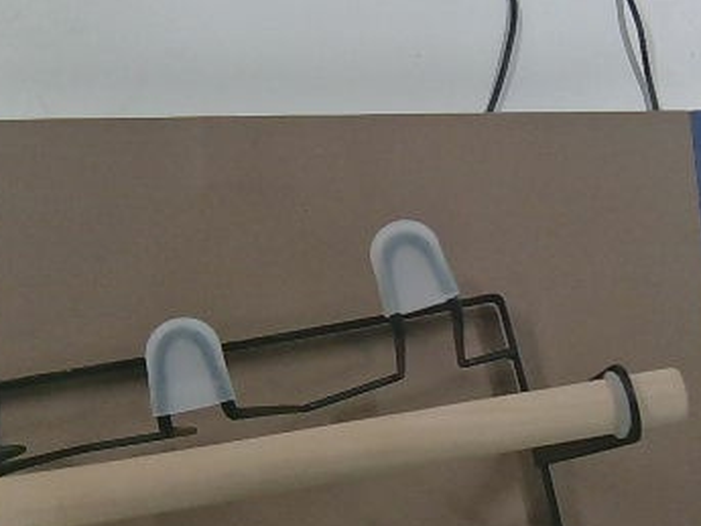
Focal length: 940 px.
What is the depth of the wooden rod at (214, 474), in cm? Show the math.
Actual span ≈ 1.3 cm
Opposite edges: (210, 445), (219, 501)
Span in pixels = √((219 - 210)² + (501 - 445)²) = 57 px
Distance = focal length × actual span / span in pixels = 940 × 1.3 / 57 = 21.4 cm
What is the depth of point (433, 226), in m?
0.426
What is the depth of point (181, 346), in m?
0.247
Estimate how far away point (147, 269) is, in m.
0.412
